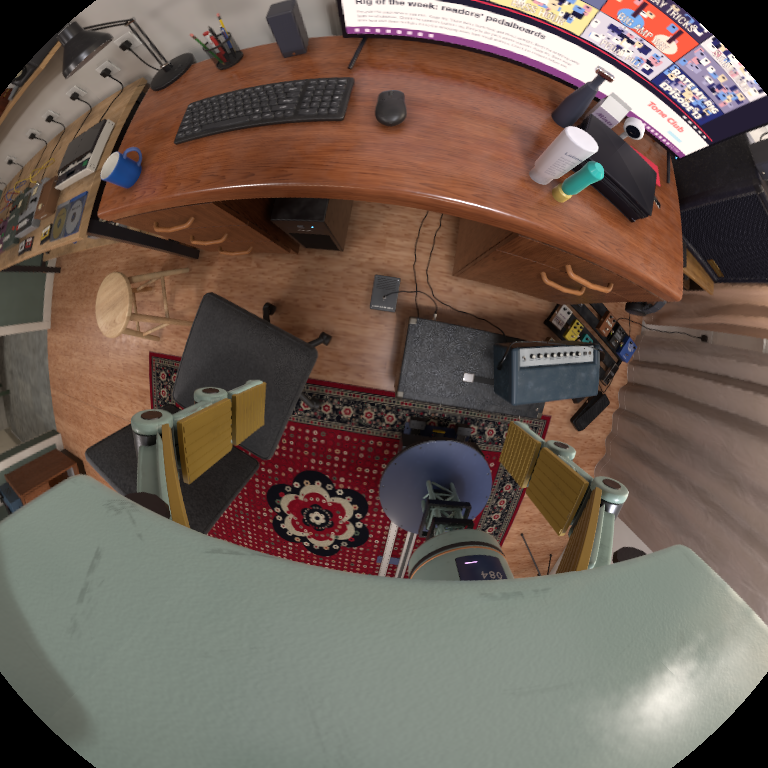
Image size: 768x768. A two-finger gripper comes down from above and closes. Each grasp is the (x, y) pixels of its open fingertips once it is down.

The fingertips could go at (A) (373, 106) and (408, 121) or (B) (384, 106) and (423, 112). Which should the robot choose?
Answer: A

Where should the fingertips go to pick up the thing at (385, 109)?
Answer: [[371, 111], [410, 111]]

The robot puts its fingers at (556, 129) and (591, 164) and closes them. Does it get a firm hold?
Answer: Yes

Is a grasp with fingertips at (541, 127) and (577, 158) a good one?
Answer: No

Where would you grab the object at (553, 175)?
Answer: [[553, 129], [591, 165]]

